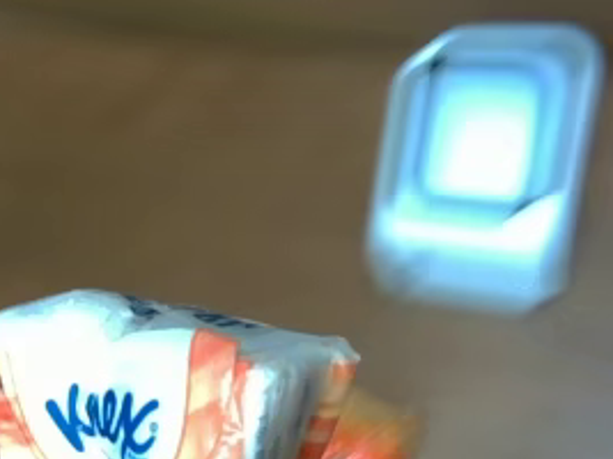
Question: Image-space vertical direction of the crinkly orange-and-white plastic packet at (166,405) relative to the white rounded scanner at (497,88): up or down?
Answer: down

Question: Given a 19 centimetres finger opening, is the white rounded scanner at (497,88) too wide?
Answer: no

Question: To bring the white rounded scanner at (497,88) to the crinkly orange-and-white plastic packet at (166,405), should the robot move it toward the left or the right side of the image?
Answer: left

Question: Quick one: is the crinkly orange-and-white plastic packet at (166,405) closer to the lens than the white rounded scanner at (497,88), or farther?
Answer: closer

